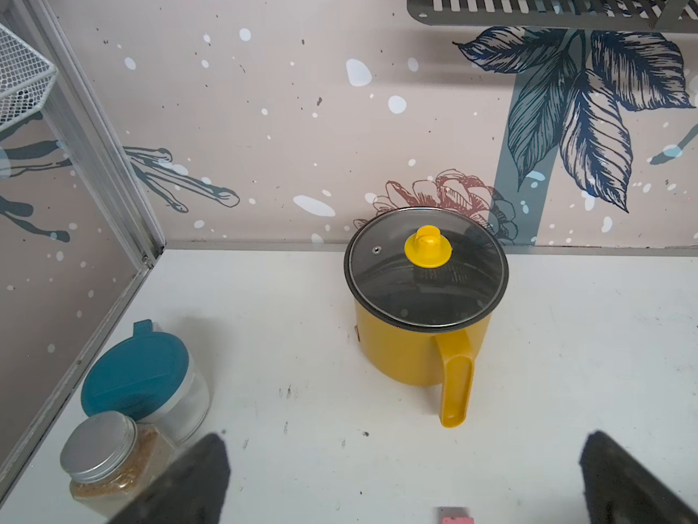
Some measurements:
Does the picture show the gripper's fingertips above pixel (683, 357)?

No.

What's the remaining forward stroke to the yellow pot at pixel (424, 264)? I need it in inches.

10.0

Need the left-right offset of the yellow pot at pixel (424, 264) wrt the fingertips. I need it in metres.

0.022 right

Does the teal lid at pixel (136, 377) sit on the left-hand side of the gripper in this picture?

Yes.

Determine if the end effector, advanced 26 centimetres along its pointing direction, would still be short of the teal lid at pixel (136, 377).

No.

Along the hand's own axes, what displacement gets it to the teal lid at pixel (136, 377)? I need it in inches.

9.5 left, 6.4 down, 7.1 forward

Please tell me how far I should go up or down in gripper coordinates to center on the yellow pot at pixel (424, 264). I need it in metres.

0.094 down

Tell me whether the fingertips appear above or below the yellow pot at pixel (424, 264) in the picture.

Below.

